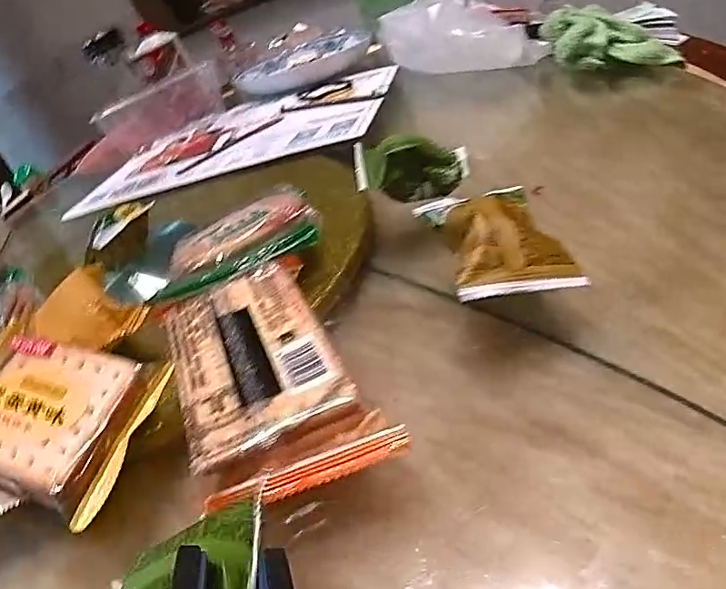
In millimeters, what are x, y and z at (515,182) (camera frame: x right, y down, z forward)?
(95, -71, 332)

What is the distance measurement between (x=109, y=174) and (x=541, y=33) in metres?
0.51

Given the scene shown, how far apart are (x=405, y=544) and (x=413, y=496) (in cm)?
1.9

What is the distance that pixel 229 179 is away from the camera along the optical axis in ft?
1.40

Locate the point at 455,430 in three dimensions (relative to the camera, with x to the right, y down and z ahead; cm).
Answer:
(3.5, 4.8, 19.8)

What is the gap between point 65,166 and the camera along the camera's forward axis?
0.78 meters

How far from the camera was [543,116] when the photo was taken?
0.40m

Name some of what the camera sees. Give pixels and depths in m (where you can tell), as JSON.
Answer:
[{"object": "leaflet", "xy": [238, 150], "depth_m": 0.474}, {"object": "small green snack packet", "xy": [230, 548], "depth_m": 0.115}, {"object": "plate", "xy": [311, 59]}, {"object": "orange-edged packet", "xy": [256, 368], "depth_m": 0.185}, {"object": "plastic bag", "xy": [456, 23], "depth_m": 0.432}, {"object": "yellow cracker packet", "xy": [47, 413], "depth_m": 0.190}]

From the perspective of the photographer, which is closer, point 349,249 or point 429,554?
point 429,554

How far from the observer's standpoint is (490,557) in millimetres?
153

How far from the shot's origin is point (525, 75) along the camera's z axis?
476 mm

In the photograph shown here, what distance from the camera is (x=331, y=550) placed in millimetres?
170

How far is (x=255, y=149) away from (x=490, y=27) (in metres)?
0.23

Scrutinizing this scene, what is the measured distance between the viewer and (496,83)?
472mm

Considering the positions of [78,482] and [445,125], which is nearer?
[78,482]

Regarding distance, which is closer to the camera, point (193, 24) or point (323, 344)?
point (323, 344)

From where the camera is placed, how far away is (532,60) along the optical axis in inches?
18.21

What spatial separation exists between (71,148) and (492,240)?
1.99 m
